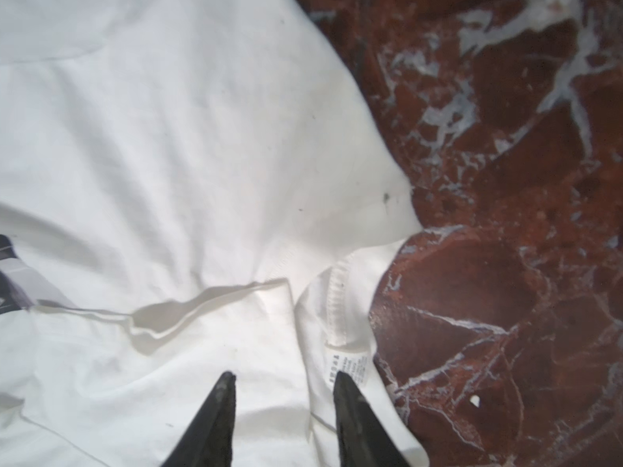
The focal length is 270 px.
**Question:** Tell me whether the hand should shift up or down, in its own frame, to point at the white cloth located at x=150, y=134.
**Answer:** Shift up.

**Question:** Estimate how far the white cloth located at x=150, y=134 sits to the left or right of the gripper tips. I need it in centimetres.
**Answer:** That's 7.0 centimetres to the left.

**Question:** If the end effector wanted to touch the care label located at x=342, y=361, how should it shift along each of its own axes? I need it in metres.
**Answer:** It's 0.036 metres to the right, 0.042 metres down and 0.042 metres forward.

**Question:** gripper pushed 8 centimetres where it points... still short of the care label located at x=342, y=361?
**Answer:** no

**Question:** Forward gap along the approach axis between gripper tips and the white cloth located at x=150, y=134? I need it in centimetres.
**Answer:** About 9.2 centimetres.

